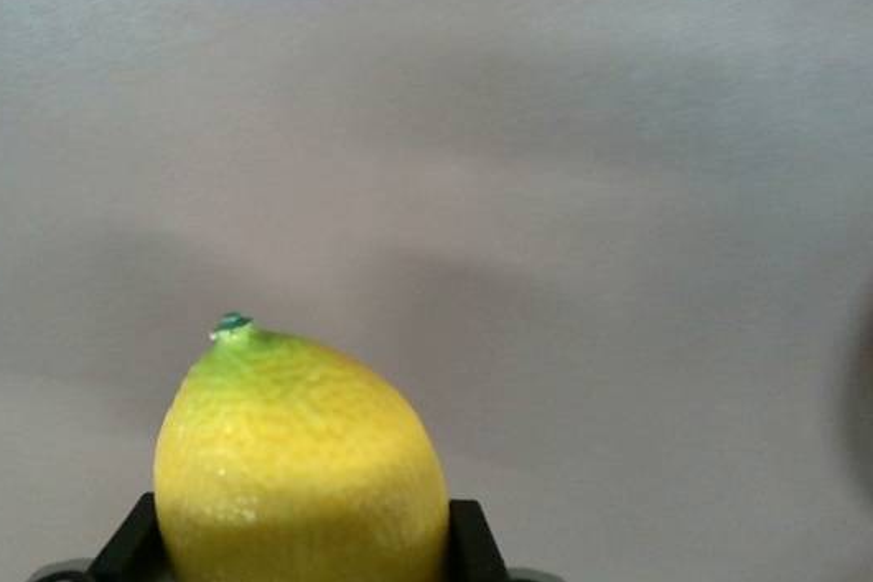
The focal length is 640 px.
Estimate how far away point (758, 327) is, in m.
0.24
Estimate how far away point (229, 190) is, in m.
0.22
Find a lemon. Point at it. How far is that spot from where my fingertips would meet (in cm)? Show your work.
Where the fingertips would meet: at (311, 542), depth ≈ 16.4 cm
Lemon: at (303, 498), depth ≈ 11.9 cm
Ahead = object depth - fingertip depth = 11.9 - 16.4 = -4.5 cm
Right of the fingertips ≈ 0.2 cm
Down from the fingertips ≈ -2.5 cm
Straight-line distance = sqrt(ahead^2 + right^2 + down^2) = sqrt((-4.5)^2 + 0.2^2 + (-2.5)^2) = 5.2 cm
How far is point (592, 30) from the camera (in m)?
0.20
